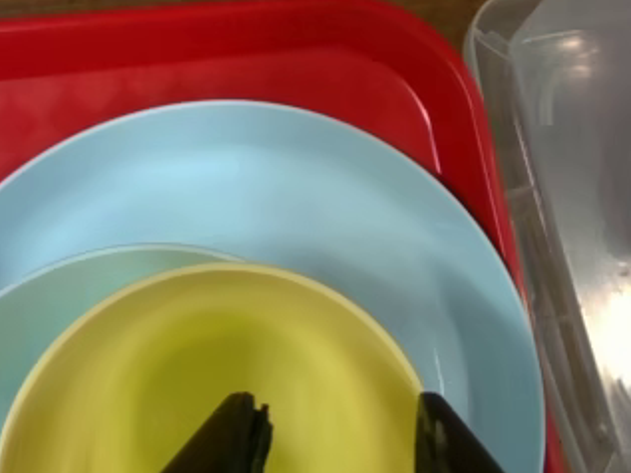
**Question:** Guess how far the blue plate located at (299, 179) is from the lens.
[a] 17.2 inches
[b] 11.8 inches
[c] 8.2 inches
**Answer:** [c]

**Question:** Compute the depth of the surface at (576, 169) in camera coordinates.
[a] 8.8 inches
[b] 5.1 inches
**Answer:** [a]

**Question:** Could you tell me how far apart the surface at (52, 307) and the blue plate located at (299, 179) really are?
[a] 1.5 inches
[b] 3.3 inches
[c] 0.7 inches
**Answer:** [b]

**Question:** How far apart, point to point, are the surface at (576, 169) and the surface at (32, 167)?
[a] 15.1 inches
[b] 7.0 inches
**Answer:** [b]

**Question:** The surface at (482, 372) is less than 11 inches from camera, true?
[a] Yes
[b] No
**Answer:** [a]

